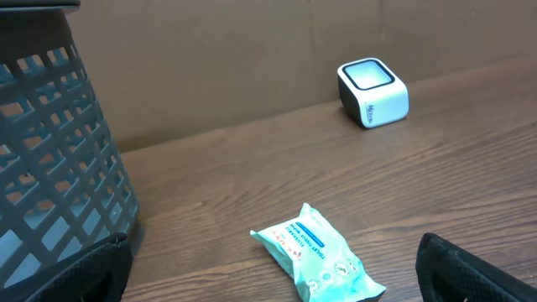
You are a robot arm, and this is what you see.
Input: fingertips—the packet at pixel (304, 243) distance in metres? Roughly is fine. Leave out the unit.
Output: 0.18
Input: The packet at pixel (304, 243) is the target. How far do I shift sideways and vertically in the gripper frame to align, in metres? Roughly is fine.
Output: right by 0.03; down by 0.12
